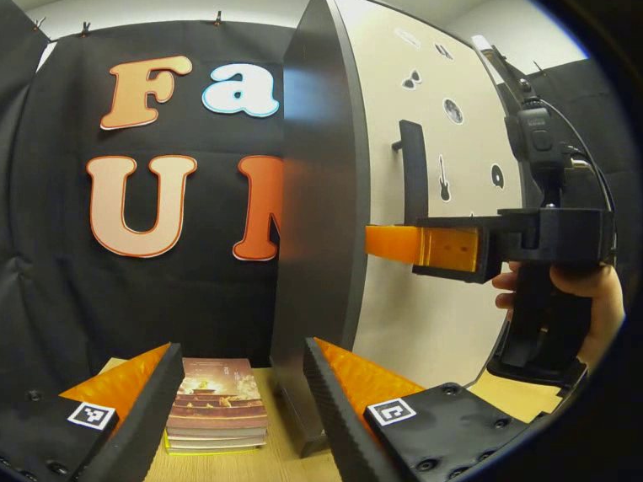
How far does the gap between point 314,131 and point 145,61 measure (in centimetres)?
69.5

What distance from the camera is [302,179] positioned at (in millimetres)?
452

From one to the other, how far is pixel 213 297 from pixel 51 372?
2.282ft

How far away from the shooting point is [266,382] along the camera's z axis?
0.64m

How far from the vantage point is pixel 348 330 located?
0.947 feet

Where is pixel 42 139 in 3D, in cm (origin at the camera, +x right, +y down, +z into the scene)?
(-79.6, -34.9, 41.5)

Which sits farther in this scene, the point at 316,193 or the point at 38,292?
the point at 38,292

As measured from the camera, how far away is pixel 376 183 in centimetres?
27.9

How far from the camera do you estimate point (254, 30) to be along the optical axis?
667 mm

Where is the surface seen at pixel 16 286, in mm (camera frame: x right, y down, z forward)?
(-833, 182, 378)

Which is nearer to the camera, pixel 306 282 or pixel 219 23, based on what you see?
pixel 306 282

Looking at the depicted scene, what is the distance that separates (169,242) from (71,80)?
2.434 ft

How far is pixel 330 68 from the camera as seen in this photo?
0.31 metres

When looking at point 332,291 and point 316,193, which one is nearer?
point 332,291

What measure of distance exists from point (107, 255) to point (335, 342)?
639 mm

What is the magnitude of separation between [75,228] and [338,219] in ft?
2.33

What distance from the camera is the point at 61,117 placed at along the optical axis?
0.44m

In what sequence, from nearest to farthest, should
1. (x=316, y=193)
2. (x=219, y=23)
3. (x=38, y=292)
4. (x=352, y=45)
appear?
(x=352, y=45) < (x=316, y=193) < (x=38, y=292) < (x=219, y=23)

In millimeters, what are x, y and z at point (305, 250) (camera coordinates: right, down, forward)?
(-25, 17, 427)

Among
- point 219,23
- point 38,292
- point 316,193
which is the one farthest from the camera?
point 219,23

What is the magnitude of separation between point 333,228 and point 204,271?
45.0 cm

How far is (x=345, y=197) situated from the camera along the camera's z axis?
0.30 metres

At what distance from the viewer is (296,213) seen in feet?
1.58
